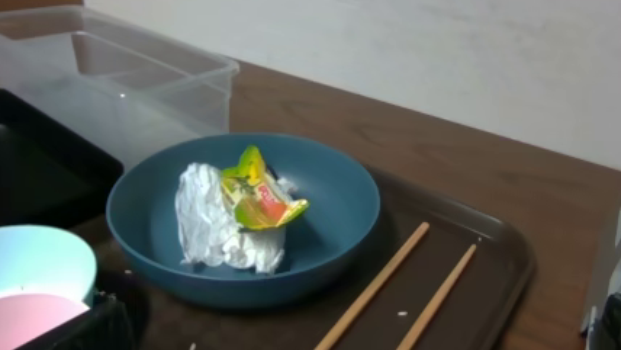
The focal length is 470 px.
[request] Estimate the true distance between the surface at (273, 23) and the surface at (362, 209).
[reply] 18.1 inches
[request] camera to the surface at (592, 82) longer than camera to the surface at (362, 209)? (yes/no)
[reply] yes
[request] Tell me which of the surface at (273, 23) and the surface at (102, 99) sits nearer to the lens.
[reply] the surface at (102, 99)
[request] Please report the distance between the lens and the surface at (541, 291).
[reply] 13.8 inches
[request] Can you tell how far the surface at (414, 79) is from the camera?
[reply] 25.1 inches
